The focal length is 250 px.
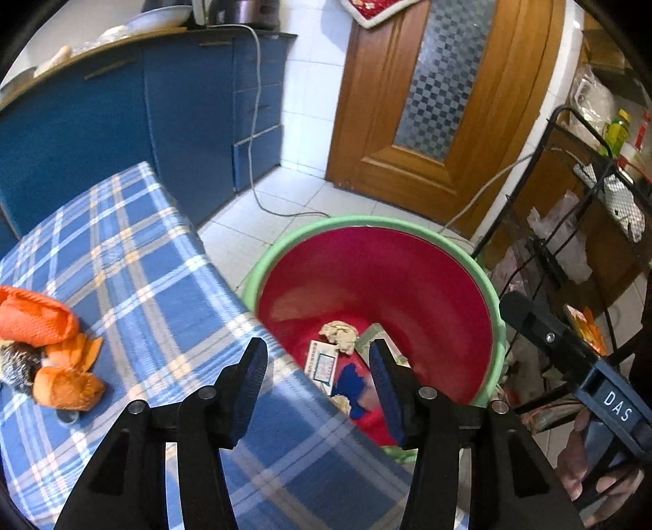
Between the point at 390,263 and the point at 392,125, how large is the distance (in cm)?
91.3

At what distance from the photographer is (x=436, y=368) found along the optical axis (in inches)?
11.91

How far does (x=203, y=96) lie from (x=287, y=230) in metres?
0.639

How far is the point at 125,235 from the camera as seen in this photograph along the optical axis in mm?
189

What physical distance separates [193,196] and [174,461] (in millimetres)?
927

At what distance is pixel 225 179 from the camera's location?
38.06 inches

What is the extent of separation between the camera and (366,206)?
1198 mm

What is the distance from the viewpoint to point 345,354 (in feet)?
1.344

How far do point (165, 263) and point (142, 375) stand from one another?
0.304ft

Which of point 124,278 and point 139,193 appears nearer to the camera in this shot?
point 124,278

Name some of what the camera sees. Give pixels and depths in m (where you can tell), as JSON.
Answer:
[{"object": "wooden door", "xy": [428, 102], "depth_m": 0.784}, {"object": "blue scrap", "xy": [351, 383], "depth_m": 0.373}, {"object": "crumpled paper wad", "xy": [340, 334], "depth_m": 0.407}, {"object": "white printed card", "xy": [322, 363], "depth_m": 0.395}, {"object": "orange wrapper", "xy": [37, 318]}, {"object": "plaid tablecloth", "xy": [163, 285], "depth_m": 0.163}]

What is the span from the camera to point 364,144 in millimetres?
1025

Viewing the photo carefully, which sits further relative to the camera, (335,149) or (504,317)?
(335,149)

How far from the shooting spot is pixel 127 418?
5.4 cm

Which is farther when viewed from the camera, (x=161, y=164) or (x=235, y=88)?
(x=235, y=88)

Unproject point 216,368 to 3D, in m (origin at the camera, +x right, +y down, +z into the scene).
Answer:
(-0.061, 0.053, 0.134)

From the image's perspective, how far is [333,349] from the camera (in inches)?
15.91

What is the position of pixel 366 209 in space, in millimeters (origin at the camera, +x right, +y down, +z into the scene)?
(223, -336, 1179)
